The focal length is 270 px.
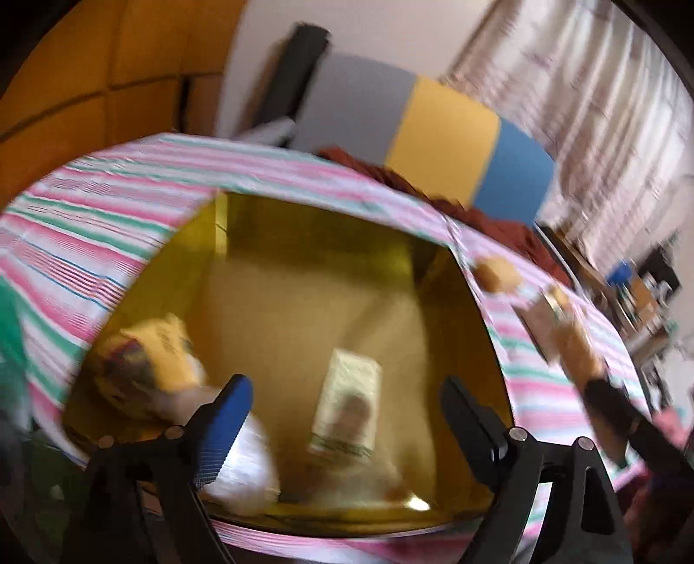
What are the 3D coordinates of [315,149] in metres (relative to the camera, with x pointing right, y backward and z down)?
(-0.111, -0.894, -0.589)

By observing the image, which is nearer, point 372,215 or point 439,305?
point 439,305

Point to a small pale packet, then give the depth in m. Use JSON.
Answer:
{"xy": [347, 404], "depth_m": 0.144}

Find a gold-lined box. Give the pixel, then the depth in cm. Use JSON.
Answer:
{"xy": [303, 225], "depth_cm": 28.7}

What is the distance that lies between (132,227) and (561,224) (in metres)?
1.731

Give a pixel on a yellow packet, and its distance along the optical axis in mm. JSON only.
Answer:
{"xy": [155, 362], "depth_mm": 118}

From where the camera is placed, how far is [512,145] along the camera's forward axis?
2.647 feet

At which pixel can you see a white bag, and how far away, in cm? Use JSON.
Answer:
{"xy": [247, 469], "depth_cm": 10.1}

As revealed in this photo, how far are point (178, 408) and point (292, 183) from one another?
15.25 inches

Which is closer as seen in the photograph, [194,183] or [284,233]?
[284,233]

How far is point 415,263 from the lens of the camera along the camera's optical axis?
314 millimetres

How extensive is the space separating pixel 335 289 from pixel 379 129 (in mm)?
861

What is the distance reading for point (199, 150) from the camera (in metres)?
0.424

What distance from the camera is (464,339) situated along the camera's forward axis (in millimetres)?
230

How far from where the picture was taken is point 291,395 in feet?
0.591

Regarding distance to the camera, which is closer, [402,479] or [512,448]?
[512,448]

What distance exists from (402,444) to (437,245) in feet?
0.712

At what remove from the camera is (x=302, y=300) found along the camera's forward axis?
0.246 metres

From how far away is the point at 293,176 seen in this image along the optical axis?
42.1cm

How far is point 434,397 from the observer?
0.215m

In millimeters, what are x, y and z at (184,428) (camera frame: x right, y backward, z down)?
(-55, -72, 42)
